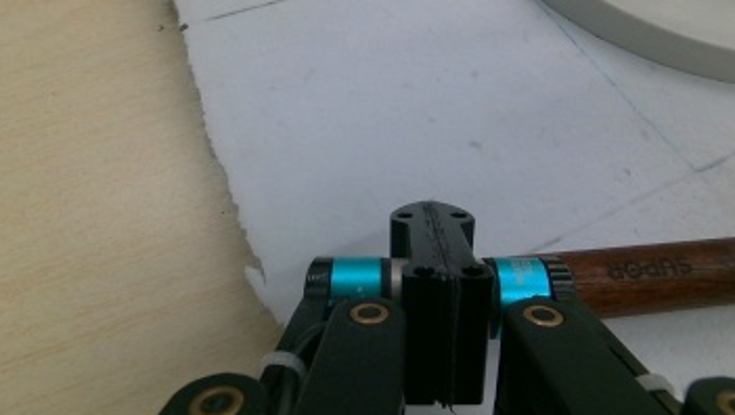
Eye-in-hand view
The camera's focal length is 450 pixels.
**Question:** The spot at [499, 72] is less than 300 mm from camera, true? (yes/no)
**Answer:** yes

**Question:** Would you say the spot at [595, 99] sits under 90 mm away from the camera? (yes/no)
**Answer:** no

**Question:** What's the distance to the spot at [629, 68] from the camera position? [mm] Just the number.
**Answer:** 164

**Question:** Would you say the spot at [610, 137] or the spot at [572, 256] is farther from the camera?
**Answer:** spot at [610, 137]

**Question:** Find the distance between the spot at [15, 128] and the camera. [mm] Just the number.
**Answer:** 156

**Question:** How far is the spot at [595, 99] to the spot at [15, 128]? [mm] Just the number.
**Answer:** 198

